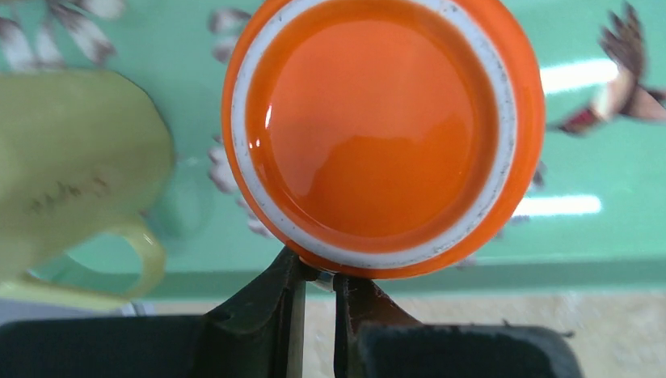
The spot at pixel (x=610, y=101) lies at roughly 16.4 cm from the camera.
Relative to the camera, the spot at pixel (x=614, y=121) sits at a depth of 16.7 cm.
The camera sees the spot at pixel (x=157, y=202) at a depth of 20.5 cm.
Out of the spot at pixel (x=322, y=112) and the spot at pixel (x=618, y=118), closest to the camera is the spot at pixel (x=322, y=112).
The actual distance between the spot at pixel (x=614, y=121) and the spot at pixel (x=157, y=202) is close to 24.9 cm.
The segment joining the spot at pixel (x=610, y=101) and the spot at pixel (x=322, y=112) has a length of 15.8 cm.
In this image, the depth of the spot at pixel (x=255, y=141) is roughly 9.4 cm.
